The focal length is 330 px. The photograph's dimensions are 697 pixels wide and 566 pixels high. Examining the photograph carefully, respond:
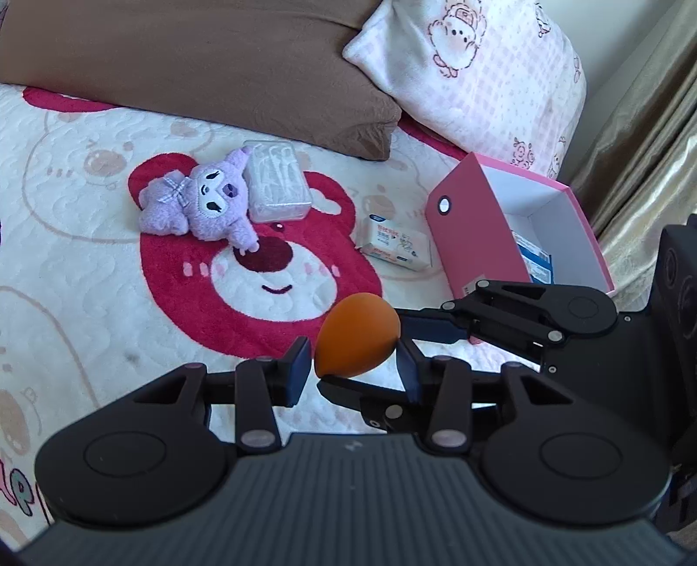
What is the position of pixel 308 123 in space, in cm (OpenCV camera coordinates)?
(-5.1, -17.1, 35.4)

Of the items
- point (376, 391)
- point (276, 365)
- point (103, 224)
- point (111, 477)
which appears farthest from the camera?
point (103, 224)

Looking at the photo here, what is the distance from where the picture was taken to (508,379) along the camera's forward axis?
8.5cm

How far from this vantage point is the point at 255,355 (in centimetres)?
24.5

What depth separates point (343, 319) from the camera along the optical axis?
149 millimetres

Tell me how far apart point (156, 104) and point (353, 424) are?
0.39 meters

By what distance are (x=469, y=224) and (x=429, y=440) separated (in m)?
0.33

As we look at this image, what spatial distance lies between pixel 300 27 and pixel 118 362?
38.1 centimetres

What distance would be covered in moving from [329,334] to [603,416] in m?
0.12

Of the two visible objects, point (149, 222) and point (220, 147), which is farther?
point (220, 147)

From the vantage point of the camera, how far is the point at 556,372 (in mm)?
114

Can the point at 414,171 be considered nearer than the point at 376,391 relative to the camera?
No

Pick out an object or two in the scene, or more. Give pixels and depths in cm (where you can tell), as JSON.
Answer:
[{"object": "pink-print pillow", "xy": [479, 74], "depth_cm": 40.7}, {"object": "pink open box", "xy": [471, 227], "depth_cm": 34.9}, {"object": "orange egg-shaped sponge", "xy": [355, 338], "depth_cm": 14.4}, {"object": "clear plastic case", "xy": [277, 183]}, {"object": "purple plush", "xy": [201, 200], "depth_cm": 24.9}, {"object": "brown pillow", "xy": [196, 65], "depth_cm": 27.5}]

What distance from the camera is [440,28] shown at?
0.33 metres

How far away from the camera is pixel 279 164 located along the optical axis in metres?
0.31

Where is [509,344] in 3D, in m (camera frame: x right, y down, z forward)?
(0.079, 0.038, 0.147)

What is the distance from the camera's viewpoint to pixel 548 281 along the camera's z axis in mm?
448

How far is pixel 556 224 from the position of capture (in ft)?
1.64
